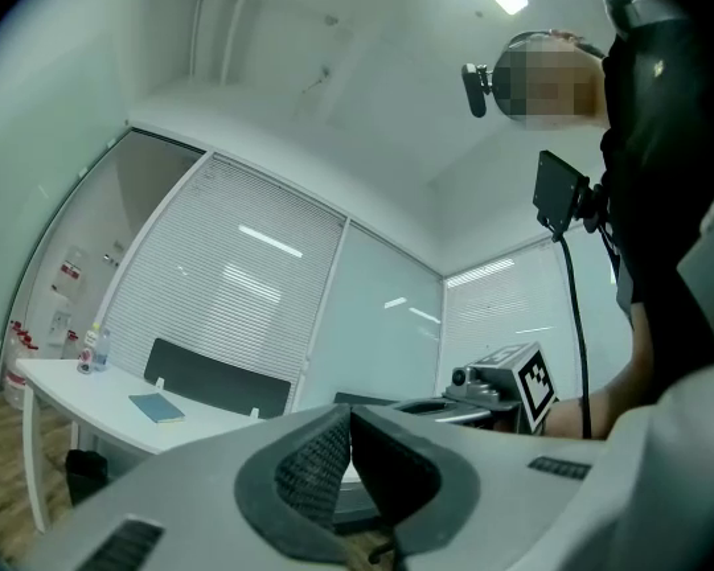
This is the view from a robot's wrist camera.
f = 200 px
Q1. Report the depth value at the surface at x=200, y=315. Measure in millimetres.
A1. 932 millimetres

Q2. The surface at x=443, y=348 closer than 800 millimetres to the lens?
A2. No

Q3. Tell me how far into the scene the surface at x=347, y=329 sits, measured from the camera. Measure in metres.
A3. 1.38 metres

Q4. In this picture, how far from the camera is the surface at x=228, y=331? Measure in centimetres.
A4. 99 centimetres

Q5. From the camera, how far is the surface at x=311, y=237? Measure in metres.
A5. 1.46 metres

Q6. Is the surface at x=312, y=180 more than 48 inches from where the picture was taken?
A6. Yes

